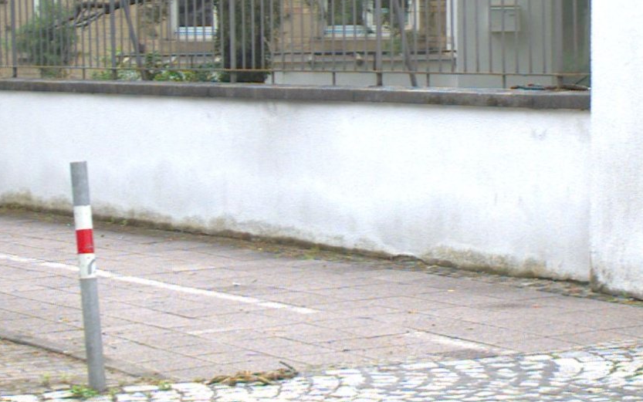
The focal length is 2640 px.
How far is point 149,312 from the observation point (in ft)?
43.9

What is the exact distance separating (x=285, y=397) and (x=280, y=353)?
1197 mm

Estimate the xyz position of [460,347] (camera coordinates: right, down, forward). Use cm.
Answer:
(61, 64, 1179)

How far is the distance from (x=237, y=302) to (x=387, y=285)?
965mm

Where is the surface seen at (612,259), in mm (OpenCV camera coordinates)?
(1452, 291, 13320)

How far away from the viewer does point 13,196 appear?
68.0ft

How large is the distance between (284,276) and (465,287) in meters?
1.35

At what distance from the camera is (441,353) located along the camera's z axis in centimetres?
1164

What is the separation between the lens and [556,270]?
13879mm

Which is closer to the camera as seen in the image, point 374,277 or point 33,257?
point 374,277

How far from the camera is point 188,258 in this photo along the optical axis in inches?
633

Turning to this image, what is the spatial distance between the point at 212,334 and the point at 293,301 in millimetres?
1287

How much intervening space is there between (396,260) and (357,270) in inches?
15.7

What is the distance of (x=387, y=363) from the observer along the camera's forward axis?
37.3 ft

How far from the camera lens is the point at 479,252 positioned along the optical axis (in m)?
14.5

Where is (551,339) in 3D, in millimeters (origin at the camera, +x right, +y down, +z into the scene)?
(1016, 611, 11800)

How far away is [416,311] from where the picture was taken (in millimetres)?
13082

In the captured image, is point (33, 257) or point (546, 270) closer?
point (546, 270)

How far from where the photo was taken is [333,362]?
11.4m

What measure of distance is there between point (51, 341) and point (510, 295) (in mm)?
2502
